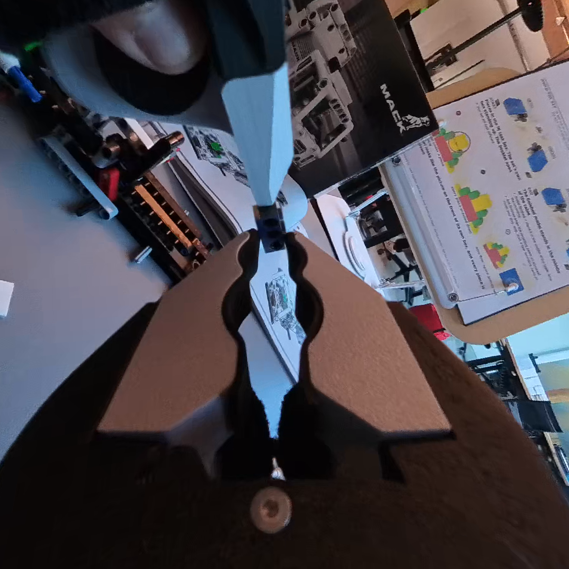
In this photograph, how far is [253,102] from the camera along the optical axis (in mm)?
80

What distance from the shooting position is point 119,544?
47 mm

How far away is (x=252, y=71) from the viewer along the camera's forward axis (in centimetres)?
7.2

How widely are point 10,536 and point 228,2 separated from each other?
9.3cm

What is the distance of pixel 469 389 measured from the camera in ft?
0.240

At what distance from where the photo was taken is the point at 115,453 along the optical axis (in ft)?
0.201

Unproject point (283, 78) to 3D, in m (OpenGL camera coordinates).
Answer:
(0.000, 0.047, -0.077)

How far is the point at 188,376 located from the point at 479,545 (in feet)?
0.182

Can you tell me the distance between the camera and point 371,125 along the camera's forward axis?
0.377 metres

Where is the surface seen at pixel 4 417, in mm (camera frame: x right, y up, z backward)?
(-114, -53, -141)

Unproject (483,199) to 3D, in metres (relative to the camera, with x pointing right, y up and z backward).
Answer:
(0.265, 0.115, -0.465)

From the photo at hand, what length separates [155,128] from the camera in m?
0.269

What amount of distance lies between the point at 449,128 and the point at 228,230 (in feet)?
1.188

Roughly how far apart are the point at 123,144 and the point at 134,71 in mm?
126

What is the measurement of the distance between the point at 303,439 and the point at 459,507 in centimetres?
22.8

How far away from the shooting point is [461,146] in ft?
1.525

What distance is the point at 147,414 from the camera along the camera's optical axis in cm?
6.7
